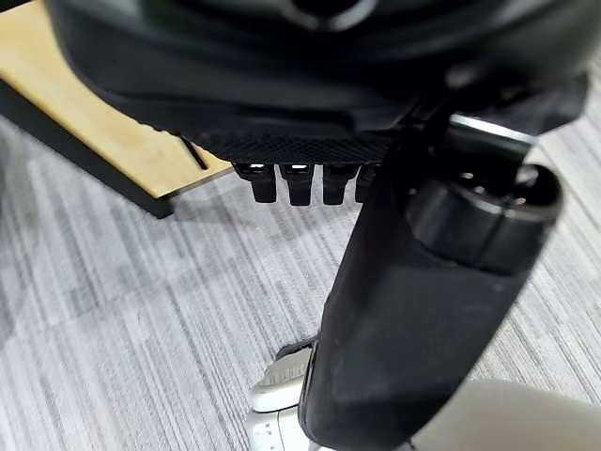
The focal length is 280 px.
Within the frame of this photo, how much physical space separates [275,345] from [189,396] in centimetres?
20.1

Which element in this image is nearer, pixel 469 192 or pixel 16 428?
pixel 469 192

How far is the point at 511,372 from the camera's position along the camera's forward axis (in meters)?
0.628

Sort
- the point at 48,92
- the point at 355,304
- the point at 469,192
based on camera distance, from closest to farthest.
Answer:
1. the point at 469,192
2. the point at 355,304
3. the point at 48,92

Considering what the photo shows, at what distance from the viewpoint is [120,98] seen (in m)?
0.052

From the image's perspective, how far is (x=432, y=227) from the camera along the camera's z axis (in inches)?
2.08

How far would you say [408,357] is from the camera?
71 millimetres

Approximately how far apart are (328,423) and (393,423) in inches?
0.91

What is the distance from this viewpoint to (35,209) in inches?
26.64

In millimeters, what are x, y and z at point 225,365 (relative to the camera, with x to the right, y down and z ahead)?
(-190, 274, 613)

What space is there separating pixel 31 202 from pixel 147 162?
16.98 inches

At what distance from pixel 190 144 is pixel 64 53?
51.5 centimetres

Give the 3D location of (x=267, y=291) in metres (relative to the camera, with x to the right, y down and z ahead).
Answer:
(-0.108, 0.123, 0.651)

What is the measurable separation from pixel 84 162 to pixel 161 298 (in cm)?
32.6

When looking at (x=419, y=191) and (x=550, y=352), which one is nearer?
(x=419, y=191)

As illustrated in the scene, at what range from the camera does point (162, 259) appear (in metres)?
0.660

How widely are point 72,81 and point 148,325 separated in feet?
1.597

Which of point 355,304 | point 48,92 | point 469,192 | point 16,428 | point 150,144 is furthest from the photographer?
point 16,428

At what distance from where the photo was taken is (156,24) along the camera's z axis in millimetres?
39

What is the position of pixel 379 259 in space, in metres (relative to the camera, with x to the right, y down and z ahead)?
(0.014, 0.005, 0.061)

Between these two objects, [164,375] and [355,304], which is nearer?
[355,304]

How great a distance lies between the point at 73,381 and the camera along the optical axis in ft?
1.950

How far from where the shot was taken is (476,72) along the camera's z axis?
1.74 inches
